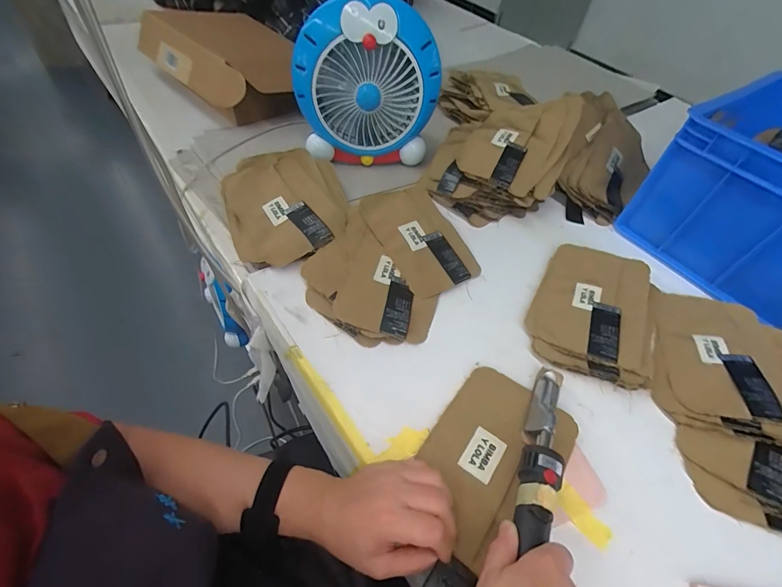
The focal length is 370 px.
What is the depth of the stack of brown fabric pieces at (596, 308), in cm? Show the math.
Opposite edges: (588, 247), (589, 376)
Physical size: about 17.7 cm
Size in the image = sqrt((589 - 588)^2 + (376 - 247)^2) = 129 px
Depth = focal length * physical size / size in the image = 370 * 17.7 / 129 = 50.8 cm
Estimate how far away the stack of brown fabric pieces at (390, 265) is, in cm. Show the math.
Opposite edges: (428, 194), (325, 318)
Physical size: about 25.1 cm
Size in the image = sqrt((428 - 325)^2 + (318 - 194)^2) = 161 px
Depth = focal length * physical size / size in the image = 370 * 25.1 / 161 = 57.7 cm
